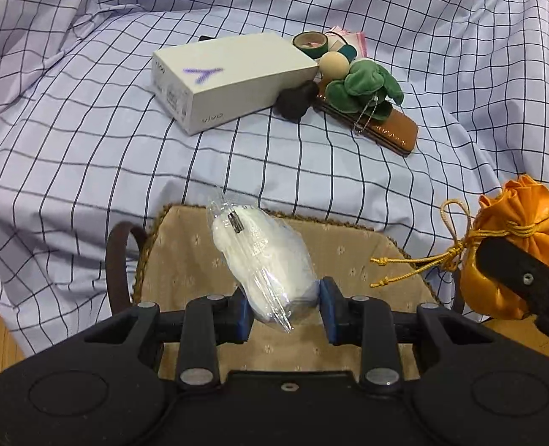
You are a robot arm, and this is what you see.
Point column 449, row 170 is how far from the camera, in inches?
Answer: Point column 449, row 170 sits 15.1 inches from the camera.
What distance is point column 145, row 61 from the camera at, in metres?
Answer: The depth of point column 145, row 61 is 0.352 metres.
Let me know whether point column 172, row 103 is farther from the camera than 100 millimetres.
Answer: yes
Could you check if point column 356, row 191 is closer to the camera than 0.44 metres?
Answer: yes
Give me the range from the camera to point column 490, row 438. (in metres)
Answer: The distance from the camera to point column 490, row 438 is 0.035 metres.
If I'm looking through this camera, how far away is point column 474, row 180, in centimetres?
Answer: The depth of point column 474, row 180 is 38.4 centimetres.
